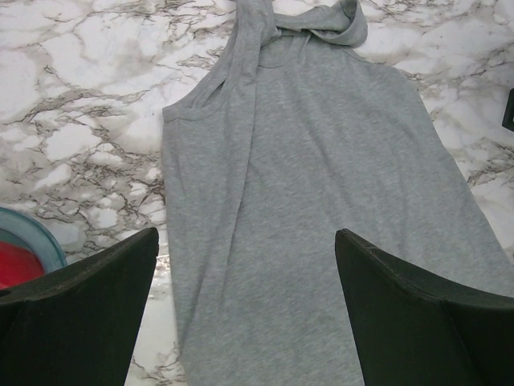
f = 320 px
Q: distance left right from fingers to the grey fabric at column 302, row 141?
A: For the grey fabric: 2.4 in to the right.
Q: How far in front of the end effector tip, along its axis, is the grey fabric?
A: The grey fabric is 8.8 in ahead.
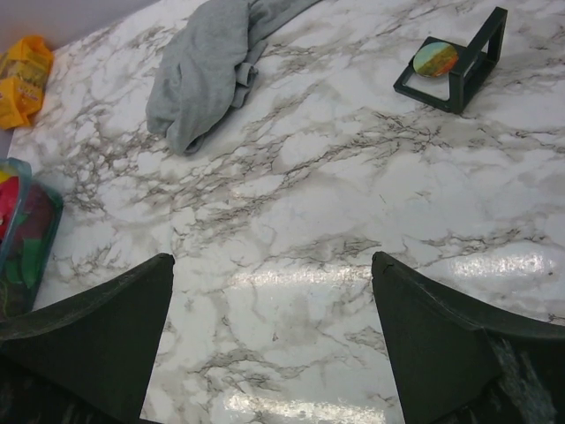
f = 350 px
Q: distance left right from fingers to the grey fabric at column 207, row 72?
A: For the grey fabric: 3.9 in to the left.
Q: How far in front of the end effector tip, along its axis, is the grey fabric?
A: The grey fabric is 14.7 in ahead.
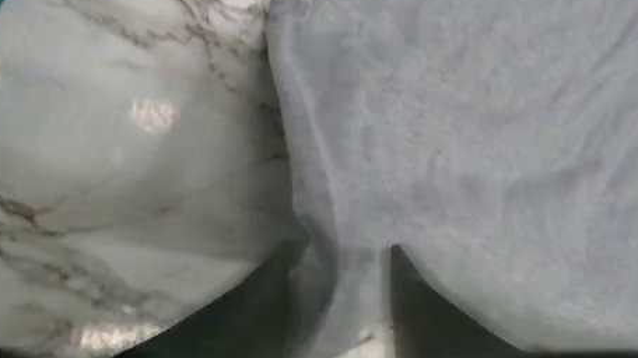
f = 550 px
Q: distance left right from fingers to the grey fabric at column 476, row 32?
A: For the grey fabric at column 476, row 32: 2.8 in to the right.
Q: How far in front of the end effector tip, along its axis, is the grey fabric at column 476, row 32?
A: The grey fabric at column 476, row 32 is 7.5 in ahead.
